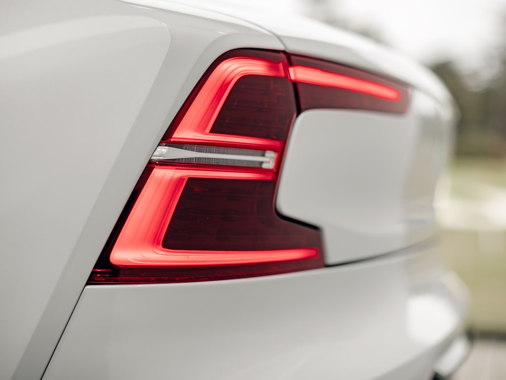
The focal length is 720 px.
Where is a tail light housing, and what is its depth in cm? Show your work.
Location: (231, 173)
Edges: (135, 281), (329, 64)
Apparent size = √((329 − 135)² + (281 − 64)²) = 291 px
Actual size ≈ 36.0 cm
Distance from the camera = focal length × actual size ÷ apparent size = 720 × 36.0 ÷ 291 = 89.1 cm
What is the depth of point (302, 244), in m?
0.945
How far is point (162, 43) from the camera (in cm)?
86.0
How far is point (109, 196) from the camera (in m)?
0.852
